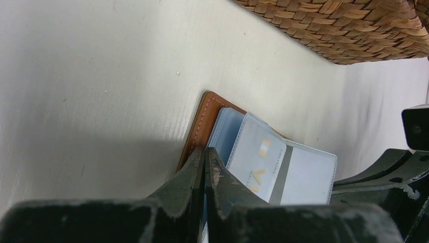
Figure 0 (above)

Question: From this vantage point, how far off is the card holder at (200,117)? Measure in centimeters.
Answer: 15.1 cm

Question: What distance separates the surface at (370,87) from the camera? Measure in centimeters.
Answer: 32.6 cm

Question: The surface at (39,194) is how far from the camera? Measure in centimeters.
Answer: 10.2 cm

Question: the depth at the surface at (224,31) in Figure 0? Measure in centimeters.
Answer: 16.0 cm

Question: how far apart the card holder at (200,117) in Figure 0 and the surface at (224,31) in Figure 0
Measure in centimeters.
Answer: 5.6 cm

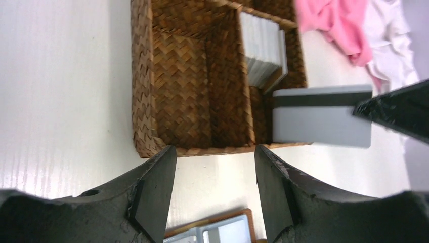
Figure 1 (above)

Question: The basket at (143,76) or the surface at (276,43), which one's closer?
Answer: the basket at (143,76)

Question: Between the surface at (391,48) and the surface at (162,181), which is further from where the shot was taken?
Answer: the surface at (391,48)

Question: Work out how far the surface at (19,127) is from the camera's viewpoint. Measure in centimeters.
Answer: 18.7 cm

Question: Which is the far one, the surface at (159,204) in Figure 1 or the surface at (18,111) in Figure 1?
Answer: the surface at (18,111) in Figure 1

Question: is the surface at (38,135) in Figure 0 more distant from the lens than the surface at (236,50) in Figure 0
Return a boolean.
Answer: false

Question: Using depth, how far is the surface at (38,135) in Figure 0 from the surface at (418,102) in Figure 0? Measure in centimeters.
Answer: 59.1 cm

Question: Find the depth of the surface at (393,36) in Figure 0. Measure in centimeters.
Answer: 17.3 cm

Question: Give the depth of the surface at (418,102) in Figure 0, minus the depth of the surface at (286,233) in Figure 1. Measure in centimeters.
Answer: 40.4 cm

